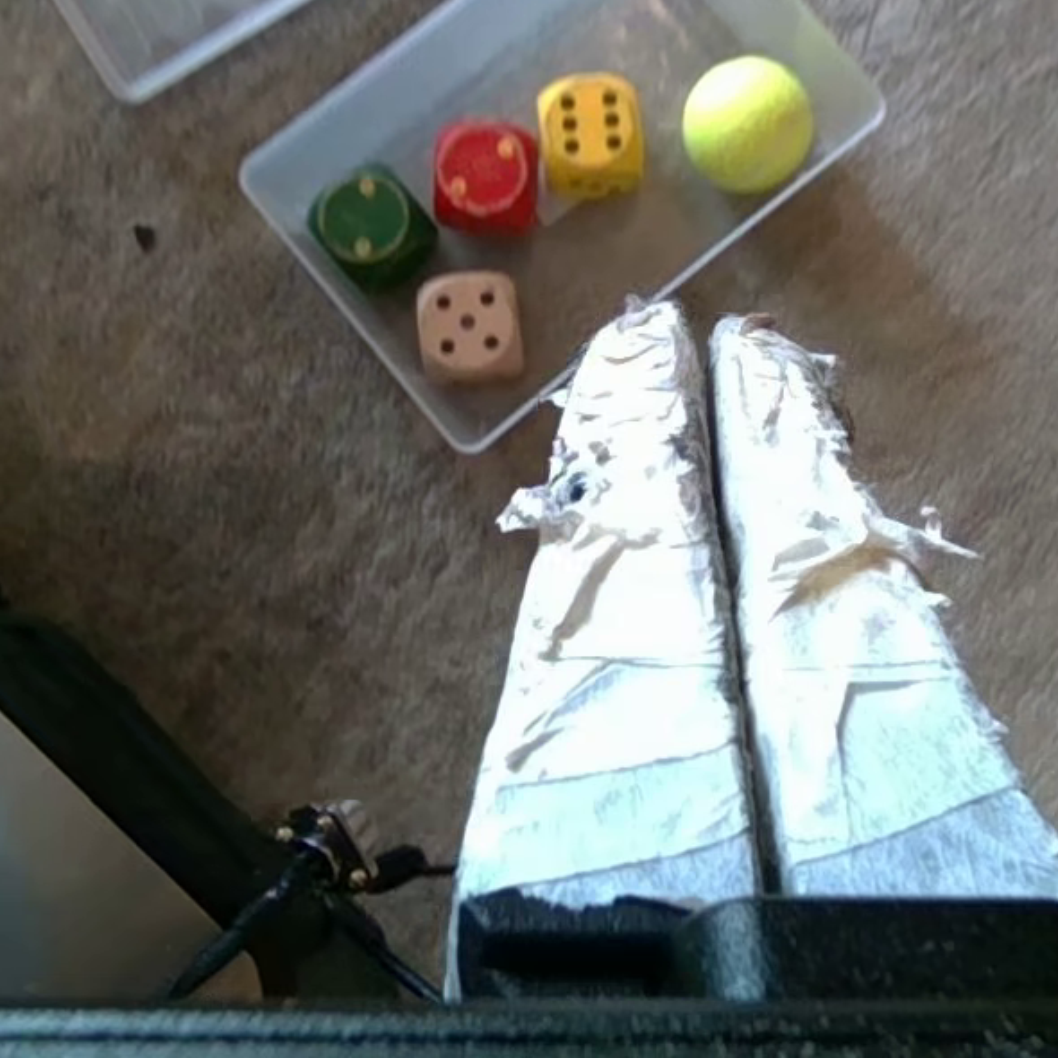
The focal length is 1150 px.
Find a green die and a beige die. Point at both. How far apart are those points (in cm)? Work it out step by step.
Green die: at (368, 226), depth ~ 57.5 cm
Beige die: at (468, 325), depth ~ 57.5 cm
Gap across the image ~ 7.1 cm
Depth gap = 57.5 - 57.5 = 0.0 cm
Straight-line distance = sqrt(gap across the image**2 + depth gap**2) = sqrt(7.1**2 + 0.0**2) = 7.1 cm
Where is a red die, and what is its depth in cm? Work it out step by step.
Pixel: (483, 176)
Edges: (484, 236), (489, 122)
Size in the image = sqrt((489 - 484)**2 + (236 - 122)**2) = 114 px
Physical size ~ 5.7 cm
Distance from the camera = focal length * physical size / size in the image = 1150 * 5.7 / 114 = 57.5 cm
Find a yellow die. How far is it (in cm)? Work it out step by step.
Pixel: (590, 133)
Edges: (586, 73), (596, 200)
Size in the image = sqrt((596 - 586)**2 + (200 - 73)**2) = 127 px
Physical size ~ 6.4 cm
Distance from the camera = focal length * physical size / size in the image = 1150 * 6.4 / 127 = 58.0 cm
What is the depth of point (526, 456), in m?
0.615
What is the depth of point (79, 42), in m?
0.638
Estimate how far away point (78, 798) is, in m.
0.367
